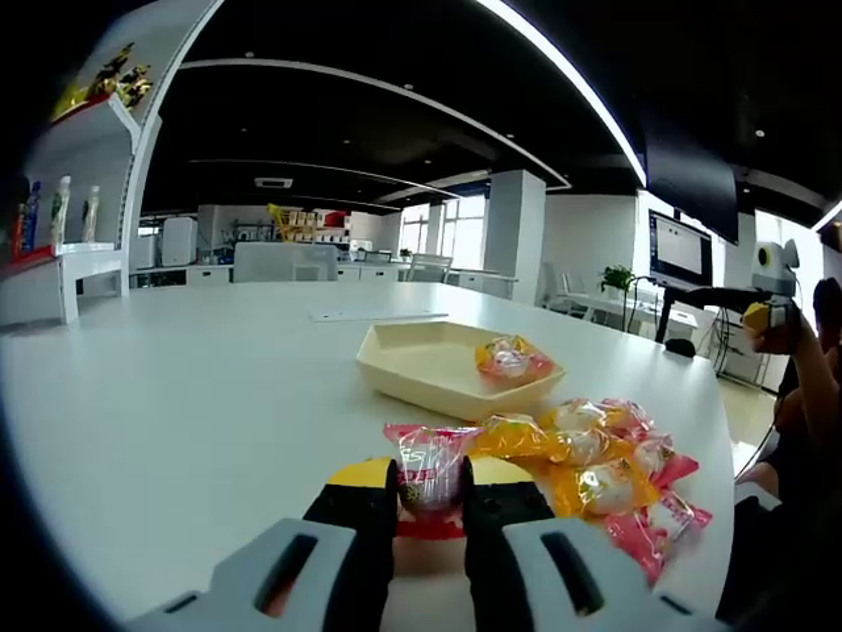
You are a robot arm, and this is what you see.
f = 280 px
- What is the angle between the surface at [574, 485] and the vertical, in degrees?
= 79
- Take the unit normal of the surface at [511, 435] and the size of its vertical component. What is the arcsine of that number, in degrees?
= 71
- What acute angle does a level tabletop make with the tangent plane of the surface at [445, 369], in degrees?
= 2
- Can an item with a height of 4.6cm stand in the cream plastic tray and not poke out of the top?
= Nope.
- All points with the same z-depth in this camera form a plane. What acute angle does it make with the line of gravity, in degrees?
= 12
